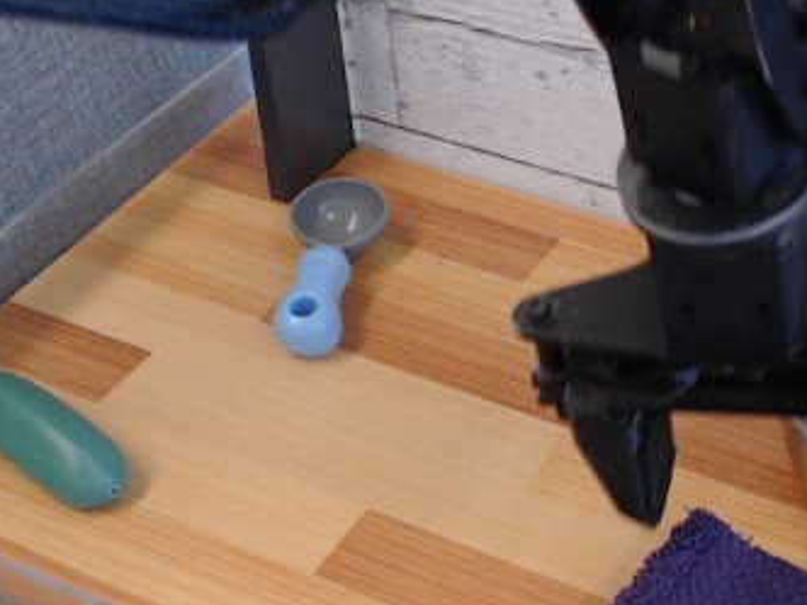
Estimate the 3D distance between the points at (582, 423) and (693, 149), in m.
0.088
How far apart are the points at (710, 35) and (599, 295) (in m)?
0.088
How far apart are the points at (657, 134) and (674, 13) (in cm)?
2.3
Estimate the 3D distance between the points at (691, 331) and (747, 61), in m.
0.071
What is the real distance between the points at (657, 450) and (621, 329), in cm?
5.0
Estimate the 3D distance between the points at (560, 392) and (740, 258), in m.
0.072
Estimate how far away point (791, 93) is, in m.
0.254
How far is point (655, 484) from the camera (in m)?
0.366
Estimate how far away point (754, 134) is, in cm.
26.5
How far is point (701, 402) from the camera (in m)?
0.339
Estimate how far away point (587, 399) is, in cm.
33.4
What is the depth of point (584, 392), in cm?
33.5
